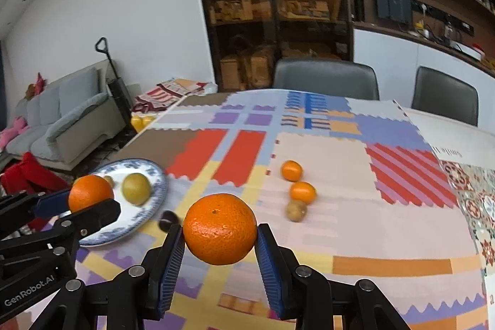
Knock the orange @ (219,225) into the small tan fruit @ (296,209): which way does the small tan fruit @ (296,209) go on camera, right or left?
Right.

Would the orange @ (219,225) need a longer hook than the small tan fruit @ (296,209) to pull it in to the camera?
No.

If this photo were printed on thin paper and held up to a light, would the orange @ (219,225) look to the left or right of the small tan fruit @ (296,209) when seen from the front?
Left.

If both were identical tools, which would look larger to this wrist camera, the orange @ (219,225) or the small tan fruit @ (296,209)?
The orange.

